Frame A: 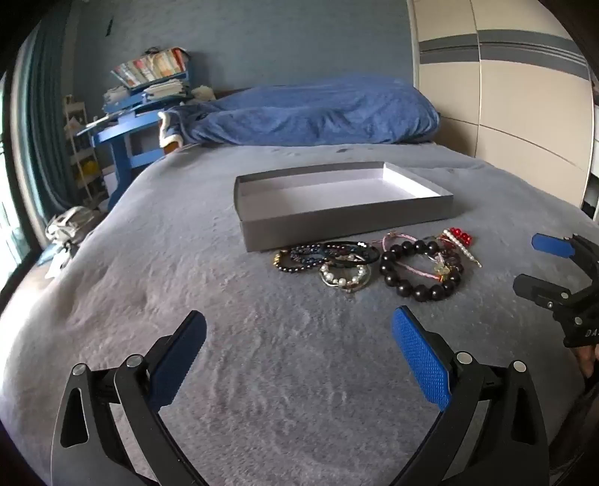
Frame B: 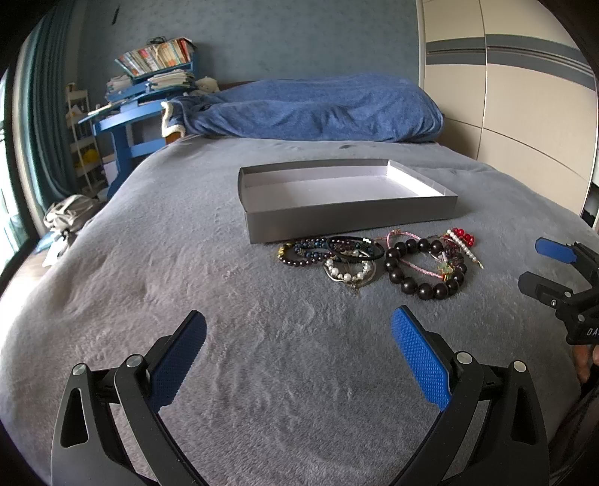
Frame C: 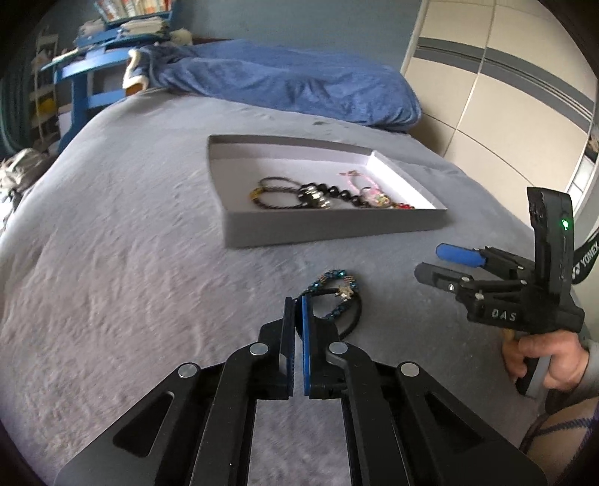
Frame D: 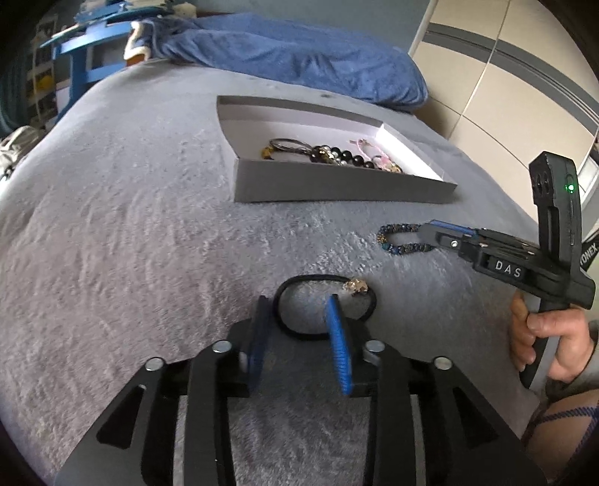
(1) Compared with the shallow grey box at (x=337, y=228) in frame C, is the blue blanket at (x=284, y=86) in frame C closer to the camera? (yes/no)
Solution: No.
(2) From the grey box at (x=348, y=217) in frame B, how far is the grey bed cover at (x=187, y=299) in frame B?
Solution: 17.7 centimeters.
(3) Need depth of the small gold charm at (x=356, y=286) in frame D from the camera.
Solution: 13.8 centimeters.
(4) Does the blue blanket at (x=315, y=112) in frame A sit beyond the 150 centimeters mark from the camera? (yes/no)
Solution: No.
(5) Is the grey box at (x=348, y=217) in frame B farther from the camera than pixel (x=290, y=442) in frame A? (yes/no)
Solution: Yes.
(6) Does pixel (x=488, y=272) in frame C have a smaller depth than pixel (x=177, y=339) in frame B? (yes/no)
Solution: No.
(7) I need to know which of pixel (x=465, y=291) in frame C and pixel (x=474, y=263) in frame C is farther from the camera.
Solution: Pixel (x=474, y=263) in frame C.
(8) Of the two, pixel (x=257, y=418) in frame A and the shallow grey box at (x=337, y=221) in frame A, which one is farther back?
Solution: The shallow grey box at (x=337, y=221) in frame A.
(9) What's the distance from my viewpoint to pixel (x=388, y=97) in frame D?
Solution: 82.3 centimeters.
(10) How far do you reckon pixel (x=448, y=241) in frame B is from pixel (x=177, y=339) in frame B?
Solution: 28.2 centimeters.
